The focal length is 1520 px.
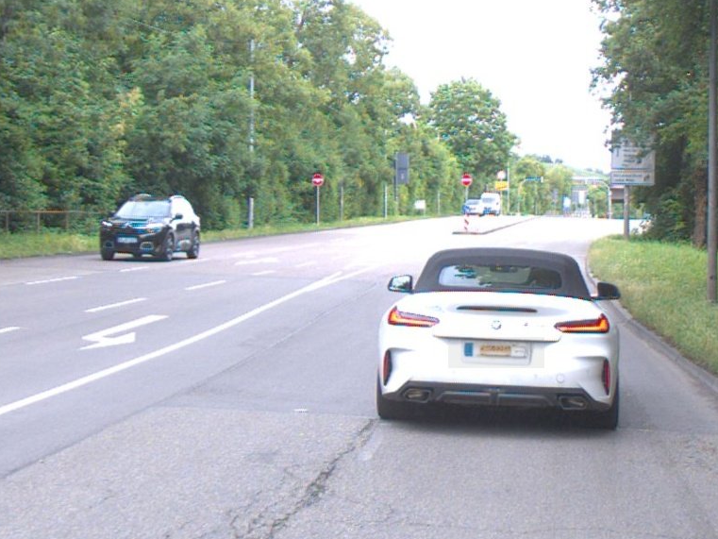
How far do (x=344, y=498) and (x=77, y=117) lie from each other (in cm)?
4026

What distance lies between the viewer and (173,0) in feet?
198

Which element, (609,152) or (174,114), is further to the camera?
(609,152)

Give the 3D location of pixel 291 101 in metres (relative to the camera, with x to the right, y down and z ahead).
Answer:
(-3.29, -7.76, 73.42)

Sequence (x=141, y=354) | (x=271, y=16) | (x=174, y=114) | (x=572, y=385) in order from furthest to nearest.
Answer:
1. (x=271, y=16)
2. (x=174, y=114)
3. (x=141, y=354)
4. (x=572, y=385)

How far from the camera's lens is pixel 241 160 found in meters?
62.1

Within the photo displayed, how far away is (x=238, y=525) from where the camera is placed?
24.7 feet

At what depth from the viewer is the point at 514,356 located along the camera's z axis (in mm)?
10741

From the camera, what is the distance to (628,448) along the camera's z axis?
1065 cm

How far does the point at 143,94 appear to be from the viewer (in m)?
56.8

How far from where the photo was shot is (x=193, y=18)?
6093 centimetres

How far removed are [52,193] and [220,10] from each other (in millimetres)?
21737

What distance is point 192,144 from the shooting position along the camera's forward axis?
183 ft

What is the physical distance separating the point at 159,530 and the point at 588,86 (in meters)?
55.5

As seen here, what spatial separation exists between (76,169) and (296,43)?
31.0 meters

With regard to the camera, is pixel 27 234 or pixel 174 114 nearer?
pixel 27 234

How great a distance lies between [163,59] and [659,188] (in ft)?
82.3

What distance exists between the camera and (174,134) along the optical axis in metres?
53.1

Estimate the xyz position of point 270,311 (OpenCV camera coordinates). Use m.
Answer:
(-1.39, 0.63, 23.76)

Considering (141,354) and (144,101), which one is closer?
(141,354)

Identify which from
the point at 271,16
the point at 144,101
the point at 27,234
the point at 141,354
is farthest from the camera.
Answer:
the point at 271,16

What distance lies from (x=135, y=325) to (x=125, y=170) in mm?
32268

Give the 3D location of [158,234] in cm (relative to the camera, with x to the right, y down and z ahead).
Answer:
(-530, -88, 4030)
